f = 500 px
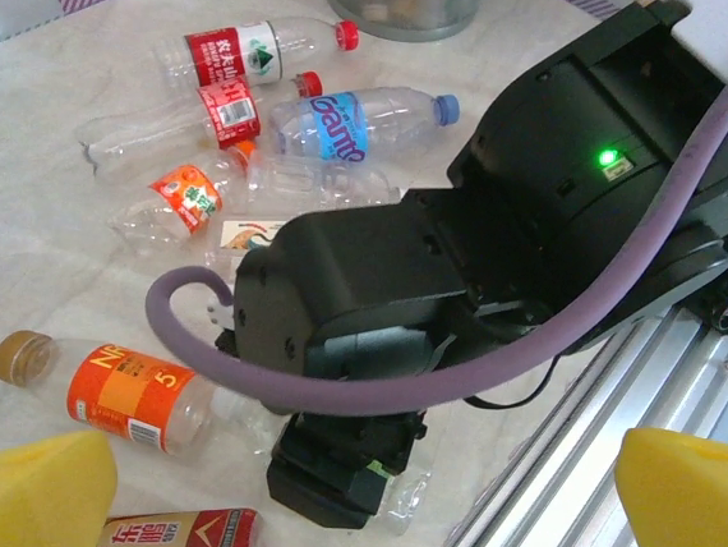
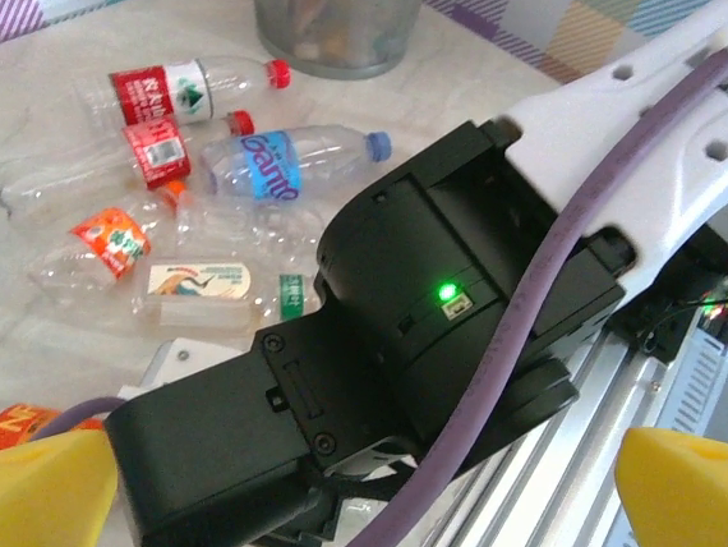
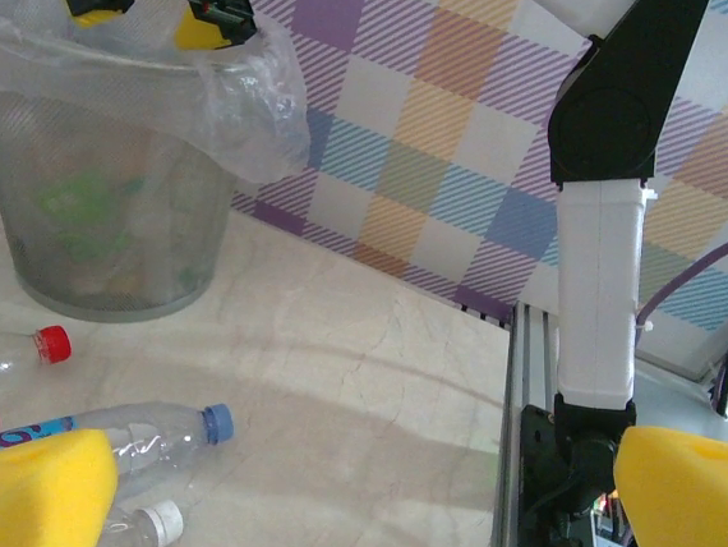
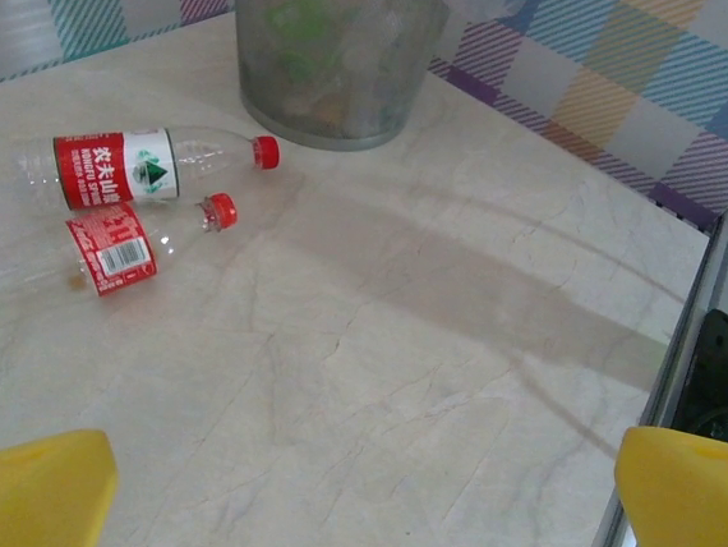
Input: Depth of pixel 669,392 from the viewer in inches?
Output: approx. 17.9 inches
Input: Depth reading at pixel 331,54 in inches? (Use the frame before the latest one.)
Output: approx. 26.0 inches
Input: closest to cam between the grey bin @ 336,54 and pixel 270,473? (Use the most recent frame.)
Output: pixel 270,473
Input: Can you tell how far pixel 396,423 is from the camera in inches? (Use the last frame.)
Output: approx. 15.1 inches
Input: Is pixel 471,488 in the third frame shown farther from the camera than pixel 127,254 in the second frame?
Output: yes
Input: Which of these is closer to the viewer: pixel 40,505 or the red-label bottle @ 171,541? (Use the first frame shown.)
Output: pixel 40,505
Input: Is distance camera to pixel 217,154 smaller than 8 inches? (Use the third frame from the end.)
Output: no
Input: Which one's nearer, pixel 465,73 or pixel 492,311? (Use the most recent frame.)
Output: pixel 492,311
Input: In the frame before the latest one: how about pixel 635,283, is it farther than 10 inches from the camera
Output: yes
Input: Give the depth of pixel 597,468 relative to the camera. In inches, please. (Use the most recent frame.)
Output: approx. 15.5 inches
